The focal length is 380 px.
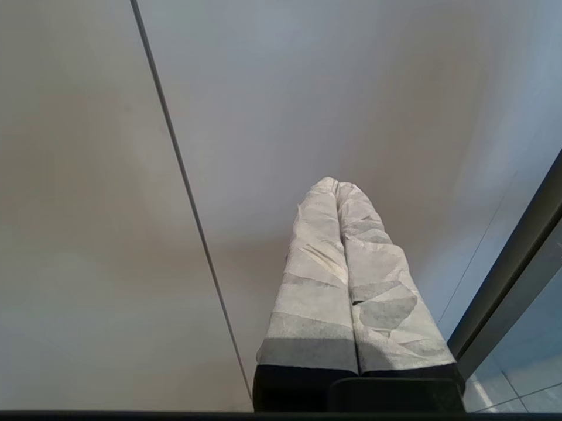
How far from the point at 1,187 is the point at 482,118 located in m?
0.533

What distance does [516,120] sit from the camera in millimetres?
482

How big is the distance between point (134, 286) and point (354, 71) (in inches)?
15.32

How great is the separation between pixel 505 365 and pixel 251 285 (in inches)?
32.33

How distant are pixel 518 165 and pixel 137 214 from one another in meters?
0.531

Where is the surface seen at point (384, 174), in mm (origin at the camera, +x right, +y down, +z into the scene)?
(133, -47, 485)

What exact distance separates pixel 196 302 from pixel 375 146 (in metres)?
0.346

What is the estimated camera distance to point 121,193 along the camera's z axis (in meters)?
0.410

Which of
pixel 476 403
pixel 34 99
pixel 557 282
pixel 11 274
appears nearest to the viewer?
pixel 34 99

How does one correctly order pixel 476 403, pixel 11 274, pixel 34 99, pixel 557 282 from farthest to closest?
pixel 476 403 → pixel 557 282 → pixel 11 274 → pixel 34 99

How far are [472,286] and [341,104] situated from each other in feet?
1.979

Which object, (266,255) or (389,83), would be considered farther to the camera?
(266,255)

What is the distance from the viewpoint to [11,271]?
450 millimetres

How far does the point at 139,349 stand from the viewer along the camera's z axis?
2.079 feet

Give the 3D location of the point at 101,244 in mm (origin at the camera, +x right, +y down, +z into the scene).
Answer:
(-208, 39, 453)

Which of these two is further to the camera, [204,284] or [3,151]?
[204,284]

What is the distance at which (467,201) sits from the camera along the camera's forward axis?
574mm

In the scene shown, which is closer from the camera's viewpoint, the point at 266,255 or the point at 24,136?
the point at 24,136

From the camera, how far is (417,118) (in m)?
0.437

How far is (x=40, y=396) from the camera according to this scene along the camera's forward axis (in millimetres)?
660

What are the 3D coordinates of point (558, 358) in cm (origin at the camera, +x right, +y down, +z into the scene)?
(79.9, 42.9, 104.0)

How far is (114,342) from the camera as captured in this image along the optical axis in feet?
1.977

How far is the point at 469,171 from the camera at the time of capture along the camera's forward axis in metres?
0.527
